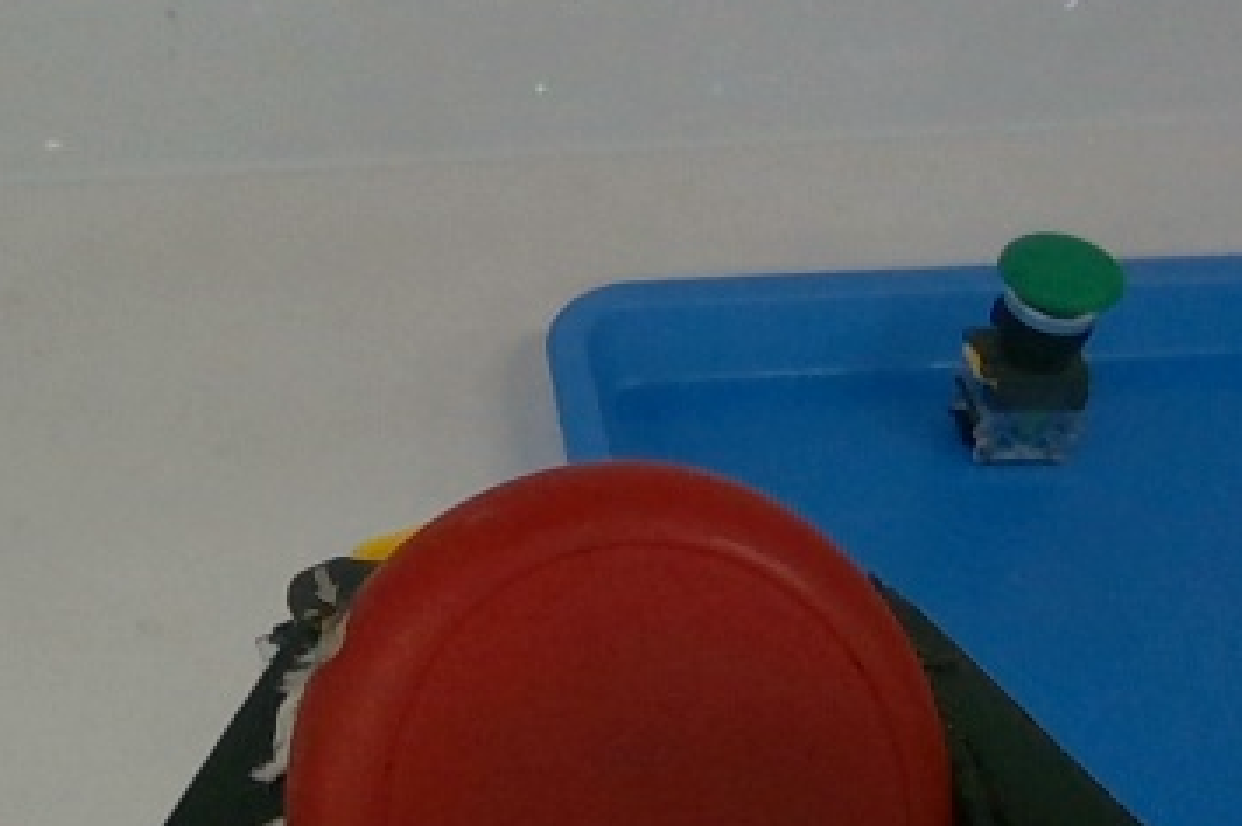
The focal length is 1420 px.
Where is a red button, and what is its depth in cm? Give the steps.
Location: (621, 768)
Edge pixels: (288, 799), (946, 799)
Size in pixels = 946 - 288 = 658 px
True size ~ 3.5 cm
Depth = focal length * true size / size in pixels = 1420 * 3.5 / 658 = 7.6 cm
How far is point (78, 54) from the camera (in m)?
0.615
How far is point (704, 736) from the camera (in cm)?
7.4
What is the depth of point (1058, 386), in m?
0.461
